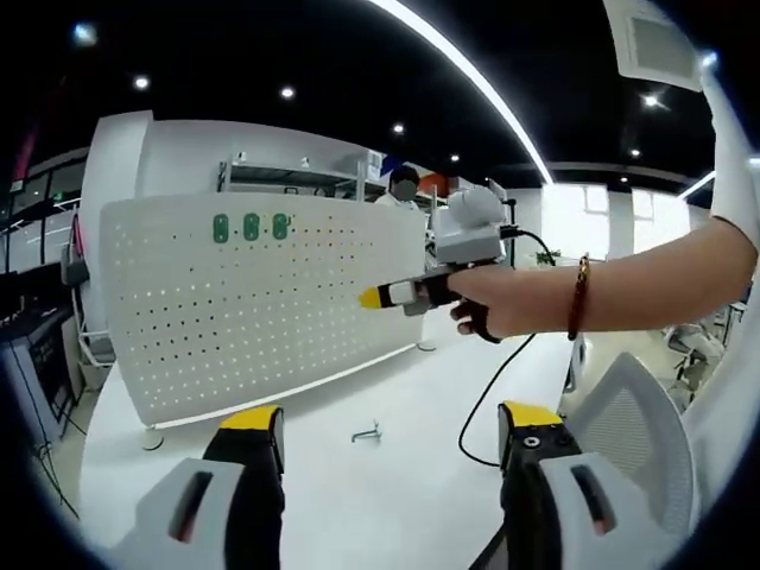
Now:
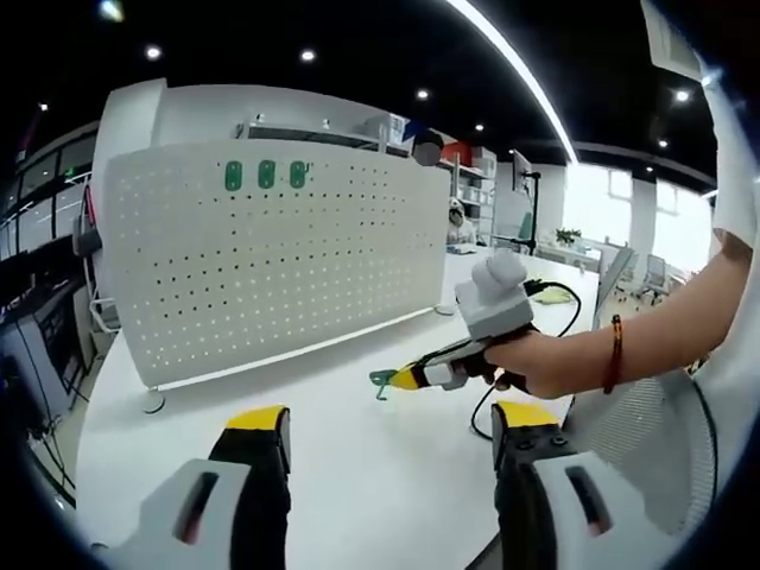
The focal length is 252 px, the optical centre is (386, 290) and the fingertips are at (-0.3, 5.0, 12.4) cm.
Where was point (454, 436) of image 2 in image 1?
[445, 462]
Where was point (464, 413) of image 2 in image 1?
[453, 439]
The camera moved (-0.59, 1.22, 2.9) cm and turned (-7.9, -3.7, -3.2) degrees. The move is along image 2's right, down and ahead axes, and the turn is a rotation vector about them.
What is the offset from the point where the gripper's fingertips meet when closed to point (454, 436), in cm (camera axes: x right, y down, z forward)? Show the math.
In image 1: (445, 462)
Lens distortion: too large to triangulate
Depth by eye ≈ 27.3 cm
Right of the camera ≈ 8.6 cm
Down from the camera ≈ 18.5 cm
Offset = (right, down, depth) - fingertips = (8.6, 18.5, 27.3) - (-0.3, 5.0, 12.4) = (8.9, 13.5, 14.9) cm
Is that point where the fingertips would close? no
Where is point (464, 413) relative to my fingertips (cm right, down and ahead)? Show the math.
In image 1: (453, 439)
Lens distortion: too large to triangulate
Depth by eye ≈ 31.1 cm
Right of the camera ≈ 11.0 cm
Down from the camera ≈ 17.3 cm
Offset = (right, down, depth) - fingertips = (11.0, 17.3, 31.1) - (-0.3, 5.0, 12.4) = (11.3, 12.3, 18.7) cm
Is that point where the fingertips would close? no
